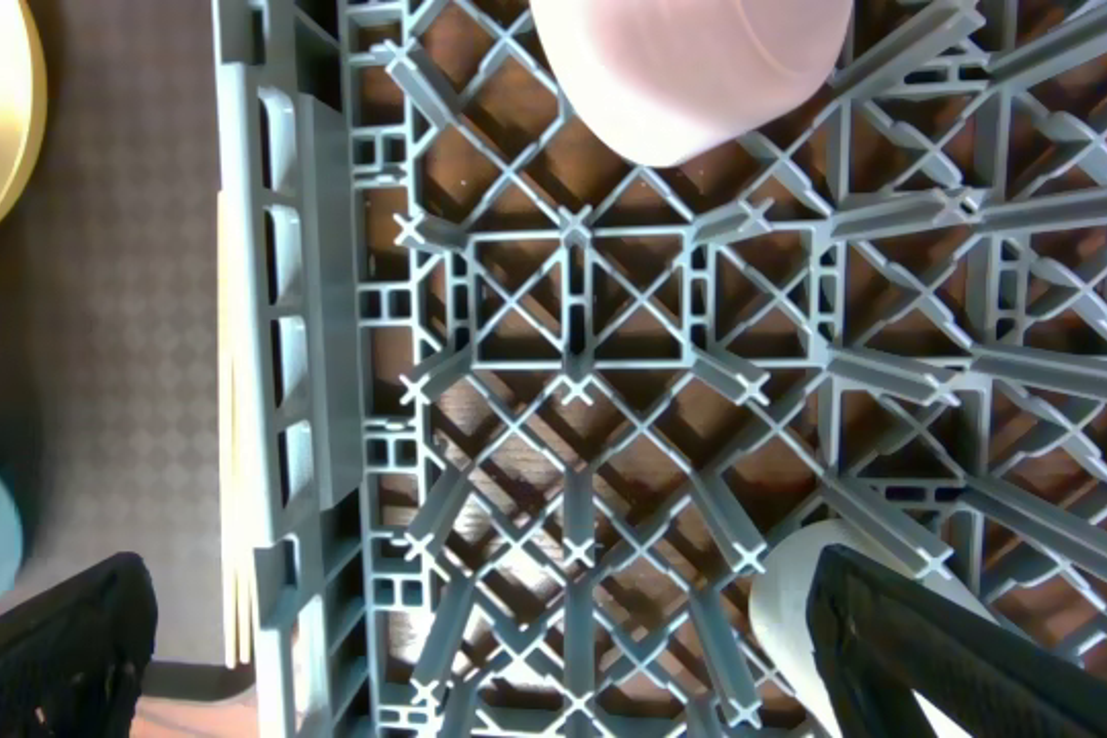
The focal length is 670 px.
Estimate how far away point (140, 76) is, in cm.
31.3
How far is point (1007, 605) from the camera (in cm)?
28.2
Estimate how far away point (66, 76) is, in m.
0.319
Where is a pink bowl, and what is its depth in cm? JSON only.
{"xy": [689, 60], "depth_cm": 18.0}
